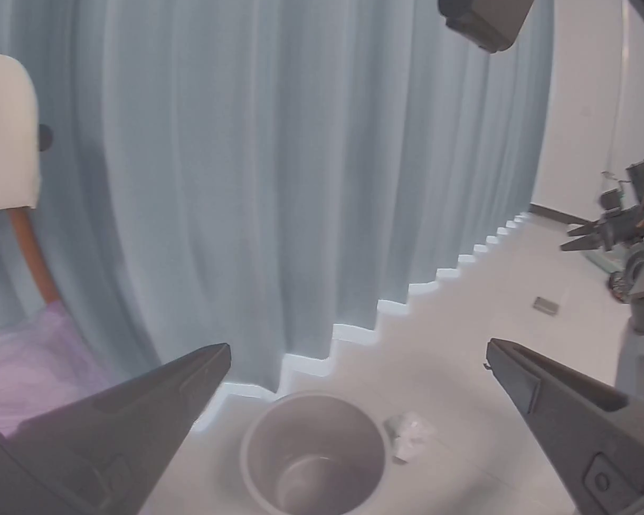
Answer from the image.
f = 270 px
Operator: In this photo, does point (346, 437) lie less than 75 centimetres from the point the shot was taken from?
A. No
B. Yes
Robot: B. Yes
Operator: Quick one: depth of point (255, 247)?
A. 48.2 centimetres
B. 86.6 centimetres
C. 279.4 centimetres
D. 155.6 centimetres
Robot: A. 48.2 centimetres
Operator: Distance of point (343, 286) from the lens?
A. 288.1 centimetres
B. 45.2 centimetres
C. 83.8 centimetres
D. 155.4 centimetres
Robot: C. 83.8 centimetres
